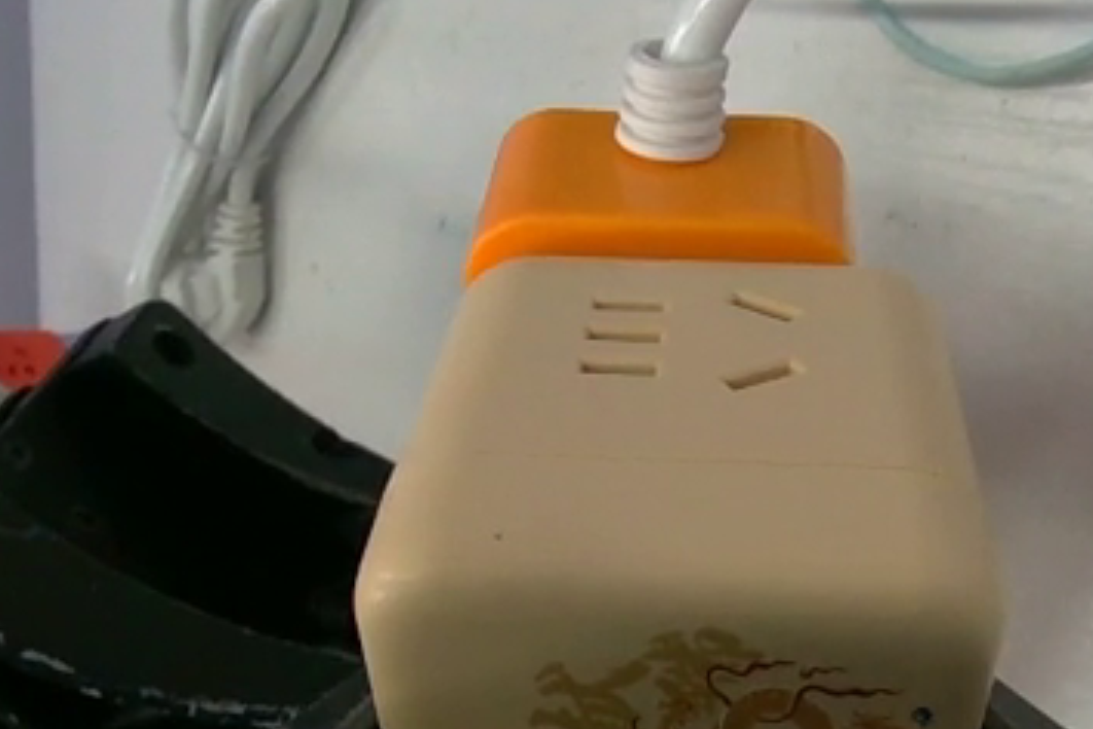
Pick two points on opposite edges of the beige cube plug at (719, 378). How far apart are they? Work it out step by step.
Actual size ≈ 5.3 cm
Opposite edges: (423, 409), (945, 355)
Size in the image = √((945 − 423)² + (409 − 355)²) = 525 px
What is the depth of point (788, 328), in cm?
12.6
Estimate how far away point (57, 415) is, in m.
0.203
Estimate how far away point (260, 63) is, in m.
0.362
